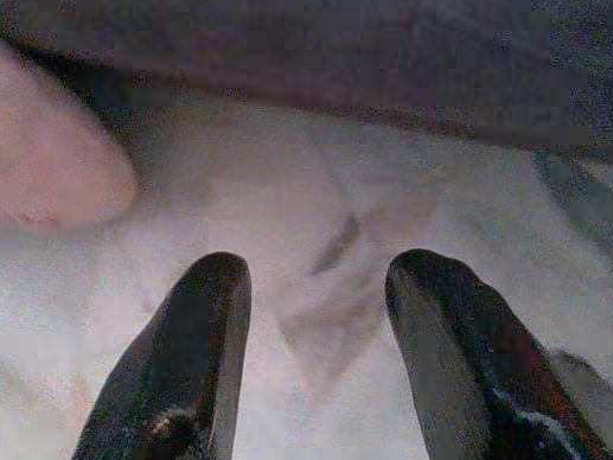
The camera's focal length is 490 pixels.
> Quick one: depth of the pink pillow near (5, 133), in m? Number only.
0.451
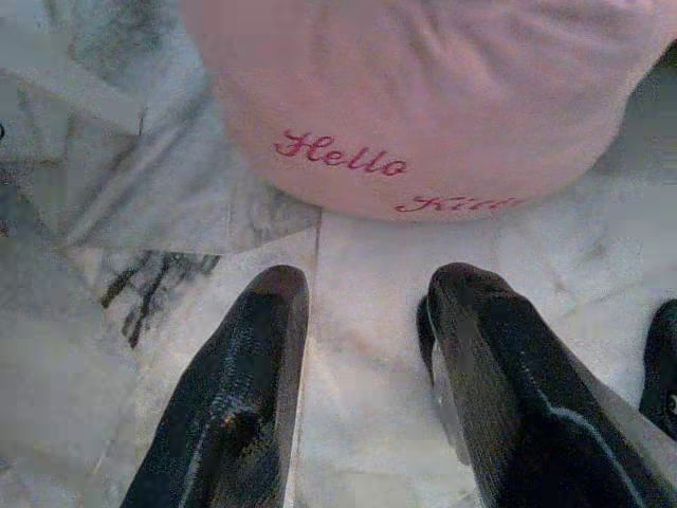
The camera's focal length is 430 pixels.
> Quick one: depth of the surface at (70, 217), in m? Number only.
0.702
